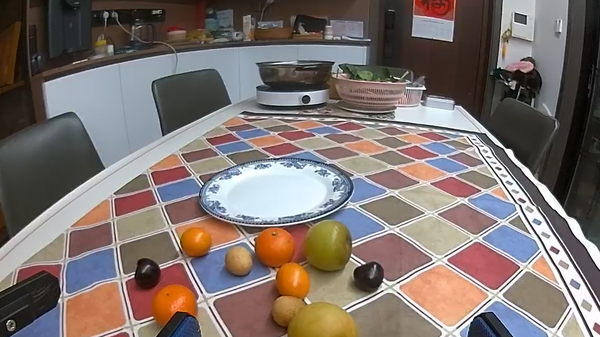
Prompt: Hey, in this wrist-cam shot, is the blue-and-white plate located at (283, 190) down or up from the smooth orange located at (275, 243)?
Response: up

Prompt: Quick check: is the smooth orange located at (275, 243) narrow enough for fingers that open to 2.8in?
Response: yes

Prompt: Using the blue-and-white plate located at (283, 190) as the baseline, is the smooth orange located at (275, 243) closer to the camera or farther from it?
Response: closer

